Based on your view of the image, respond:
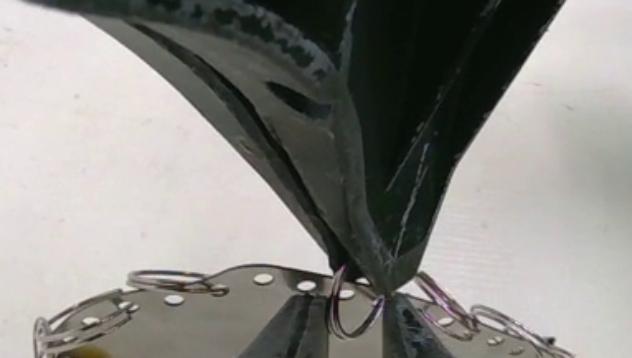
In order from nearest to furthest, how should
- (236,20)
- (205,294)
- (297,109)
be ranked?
1. (236,20)
2. (297,109)
3. (205,294)

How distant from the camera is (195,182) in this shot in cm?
35.5

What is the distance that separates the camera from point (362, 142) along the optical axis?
112mm

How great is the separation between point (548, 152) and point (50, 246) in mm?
242

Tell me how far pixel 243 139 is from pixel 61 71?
1.081 feet

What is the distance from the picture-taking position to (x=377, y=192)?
122 millimetres

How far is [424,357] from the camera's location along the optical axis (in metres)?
0.103

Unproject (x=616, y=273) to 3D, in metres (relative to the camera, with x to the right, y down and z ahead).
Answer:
(0.130, 0.041, 0.302)

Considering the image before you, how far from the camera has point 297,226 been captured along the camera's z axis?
333 mm

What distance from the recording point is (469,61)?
4.99 inches

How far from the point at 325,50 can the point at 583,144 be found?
11.73 inches

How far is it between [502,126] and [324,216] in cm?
25.6

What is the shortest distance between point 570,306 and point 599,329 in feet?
0.050

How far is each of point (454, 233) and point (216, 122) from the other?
0.223 meters

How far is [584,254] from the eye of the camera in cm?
30.9

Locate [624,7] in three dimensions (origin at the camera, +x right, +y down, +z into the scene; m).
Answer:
(0.181, -0.101, 0.416)

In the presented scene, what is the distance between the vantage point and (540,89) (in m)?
0.376

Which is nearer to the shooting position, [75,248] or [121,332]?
[121,332]

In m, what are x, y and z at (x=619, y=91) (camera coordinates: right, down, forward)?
(0.160, -0.046, 0.372)

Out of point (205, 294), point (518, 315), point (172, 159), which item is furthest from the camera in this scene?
point (172, 159)

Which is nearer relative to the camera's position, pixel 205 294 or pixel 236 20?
pixel 236 20

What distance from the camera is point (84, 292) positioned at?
0.320m

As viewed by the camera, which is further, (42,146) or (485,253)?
(42,146)
